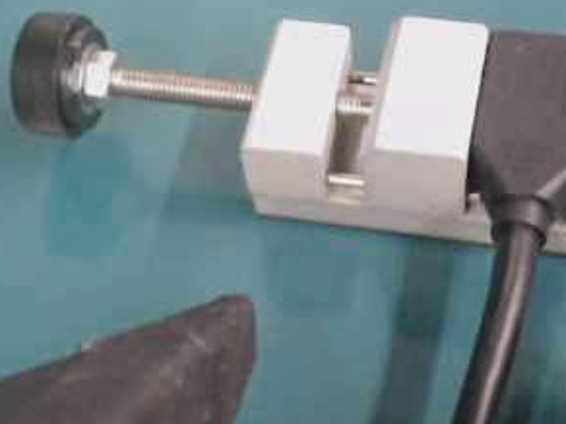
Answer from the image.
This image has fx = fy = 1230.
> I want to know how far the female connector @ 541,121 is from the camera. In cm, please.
17.2 cm
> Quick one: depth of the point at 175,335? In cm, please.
12.7 cm
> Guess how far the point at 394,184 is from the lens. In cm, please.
17.9 cm
